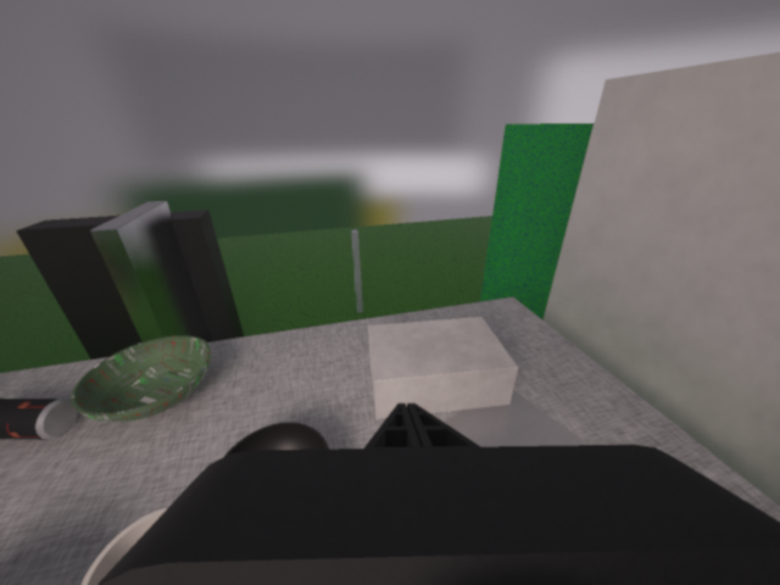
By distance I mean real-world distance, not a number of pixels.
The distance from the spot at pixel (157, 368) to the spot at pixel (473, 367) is 54.0 cm.
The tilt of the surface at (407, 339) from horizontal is 0 deg.
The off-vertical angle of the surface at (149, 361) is 42 deg.
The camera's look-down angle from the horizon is 28 deg.
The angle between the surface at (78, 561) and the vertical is 90 deg.
